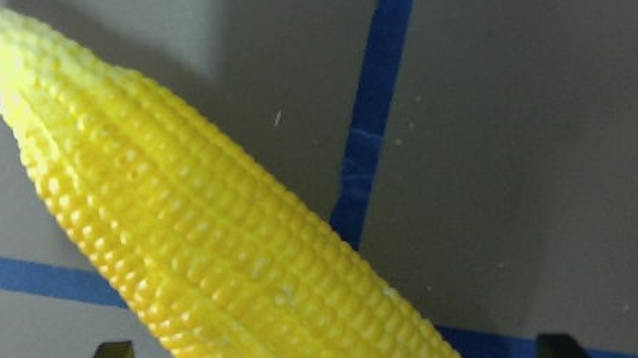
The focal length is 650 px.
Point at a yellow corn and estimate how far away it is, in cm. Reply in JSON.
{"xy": [295, 337], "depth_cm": 15.5}
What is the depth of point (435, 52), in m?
0.18
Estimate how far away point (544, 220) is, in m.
0.19
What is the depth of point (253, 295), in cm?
15.4
